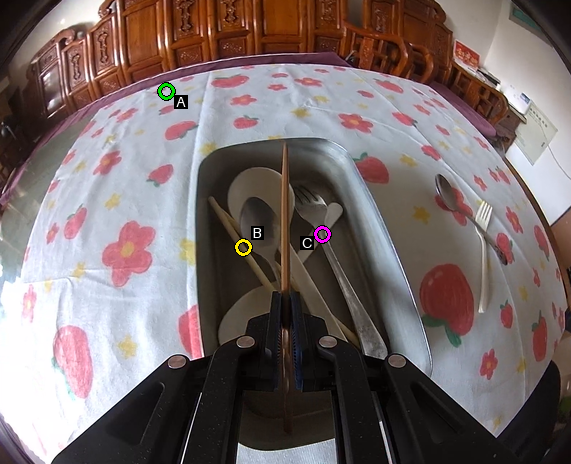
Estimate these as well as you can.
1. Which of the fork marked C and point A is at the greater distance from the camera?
point A
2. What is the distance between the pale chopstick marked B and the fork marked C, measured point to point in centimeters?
6.5 centimeters
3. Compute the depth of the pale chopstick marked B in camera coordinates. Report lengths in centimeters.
16.2 centimeters
